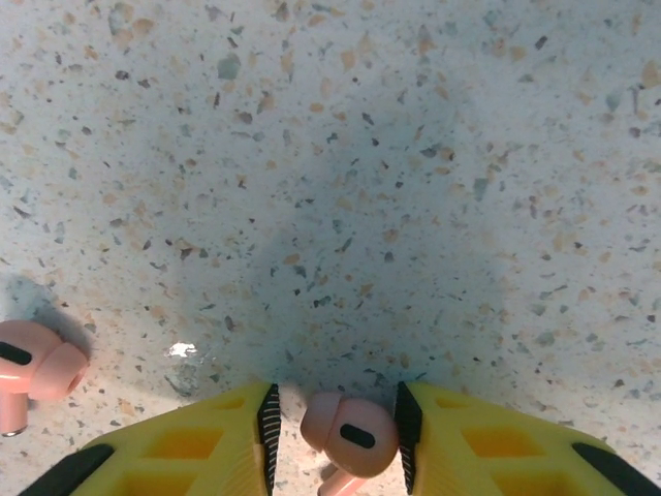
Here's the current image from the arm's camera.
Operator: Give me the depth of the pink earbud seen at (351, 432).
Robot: About 8 cm from the camera.
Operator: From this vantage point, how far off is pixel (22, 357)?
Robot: 9 cm from the camera.
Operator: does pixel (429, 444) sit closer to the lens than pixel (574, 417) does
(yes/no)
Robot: Yes.
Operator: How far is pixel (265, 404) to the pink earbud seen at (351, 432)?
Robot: Around 2 cm.
